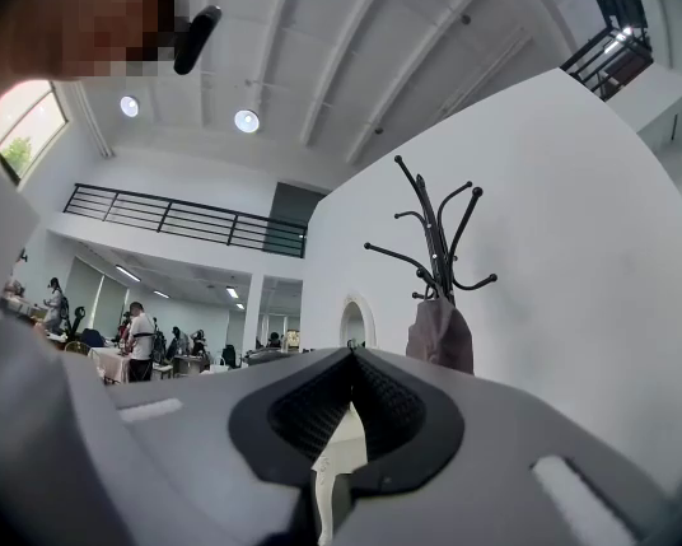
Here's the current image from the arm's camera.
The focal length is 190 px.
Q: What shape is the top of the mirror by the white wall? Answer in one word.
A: Arched
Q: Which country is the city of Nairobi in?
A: Nairobi is in Kenya.
Q: what is distance of the point at (229, 264) to the camera
(in feet) Tell me briefly.
A: It's about 11.5 feet away.
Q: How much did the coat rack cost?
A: I can't tell what the coat rack cost from the photo.
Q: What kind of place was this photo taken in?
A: It was taken in a large indoor space with a high ceiling, white walls and an upper level with a railing.
Q: Is the distance from the camera to the point at (505, 279) smaller than the distance from the camera to the point at (210, 134)?
A: yes
Q: Is the spot at pixel (442, 334) or the point at (186, 208) the nearer one? Tell me briefly.
A: The spot at pixel (442, 334), it seems.
Q: From where the camera sits, does the point at (206, 298) lie nearer than the point at (320, 129)?
A: no
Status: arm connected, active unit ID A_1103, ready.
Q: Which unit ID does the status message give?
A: Unit ID A_1103
